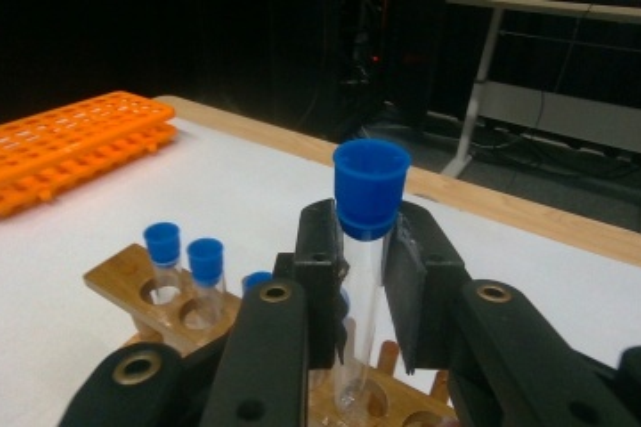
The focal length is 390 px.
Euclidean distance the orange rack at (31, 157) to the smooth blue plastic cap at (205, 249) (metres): 0.348
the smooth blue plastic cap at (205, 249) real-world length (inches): 0.8
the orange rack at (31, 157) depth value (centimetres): 40.3
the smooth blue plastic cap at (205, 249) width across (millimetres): 14
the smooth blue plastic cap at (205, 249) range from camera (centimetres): 17.7
